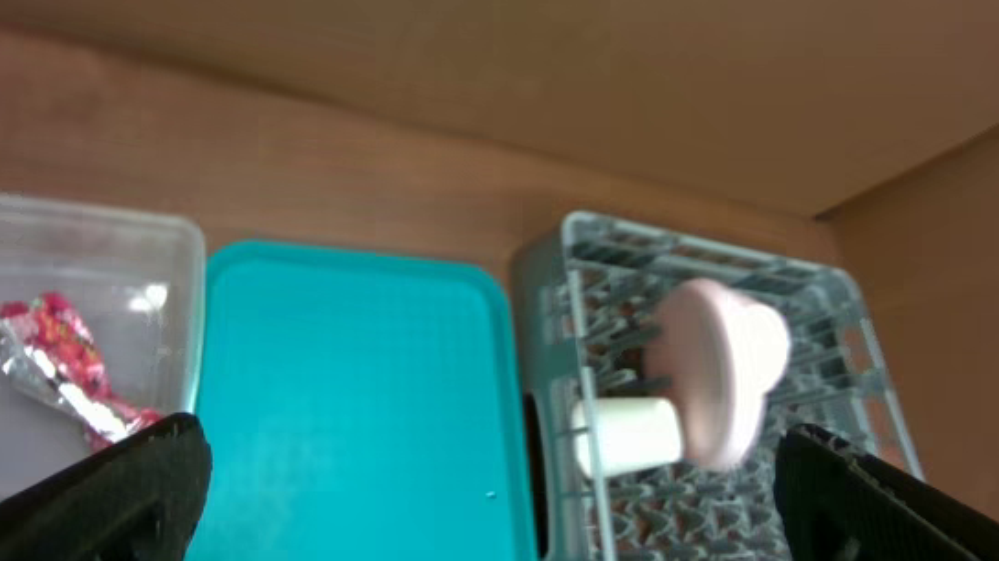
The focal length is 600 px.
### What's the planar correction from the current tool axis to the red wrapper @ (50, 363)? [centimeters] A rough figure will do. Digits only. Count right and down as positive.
(-30, 18)

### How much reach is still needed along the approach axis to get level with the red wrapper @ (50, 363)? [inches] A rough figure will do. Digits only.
10

